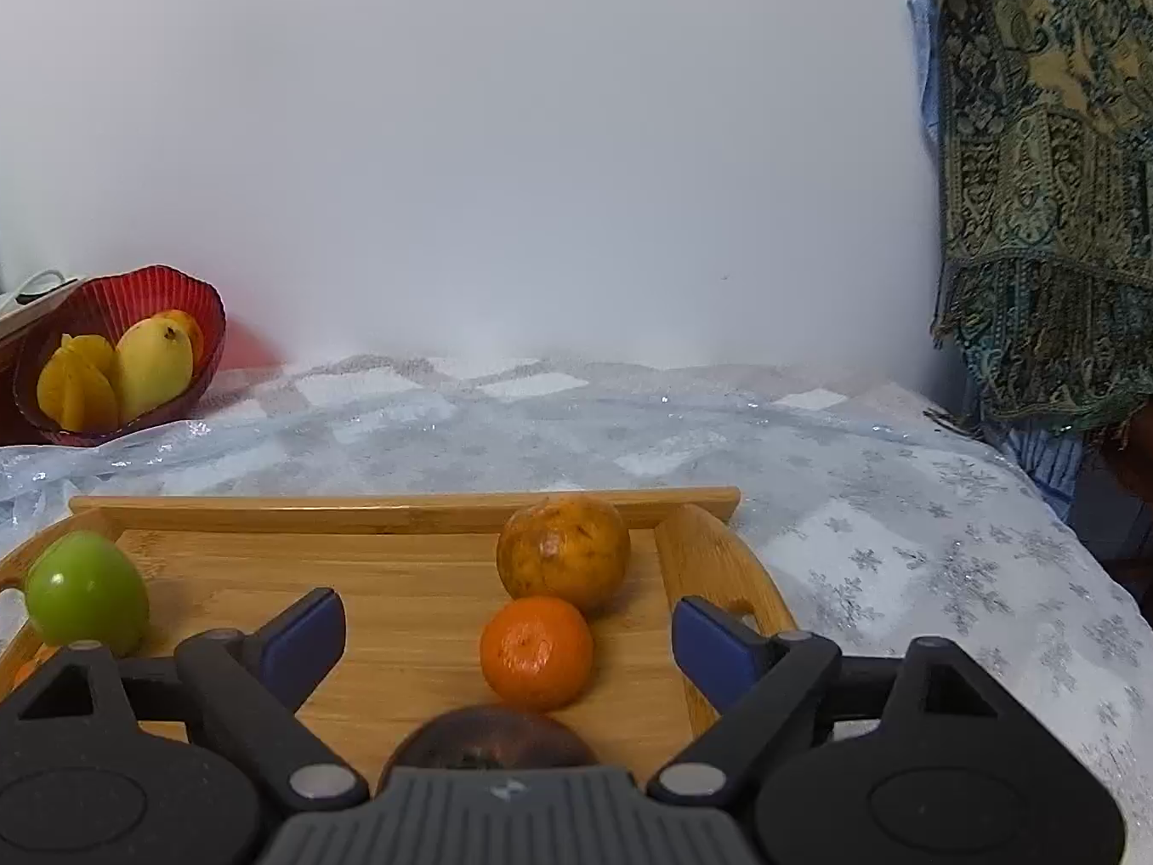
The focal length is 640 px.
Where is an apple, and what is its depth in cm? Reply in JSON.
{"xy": [85, 593], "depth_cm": 20.9}
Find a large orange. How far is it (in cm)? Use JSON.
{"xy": [539, 642], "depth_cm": 20.3}
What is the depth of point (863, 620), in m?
0.242
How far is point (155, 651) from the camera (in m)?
0.237
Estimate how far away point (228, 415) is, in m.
0.496
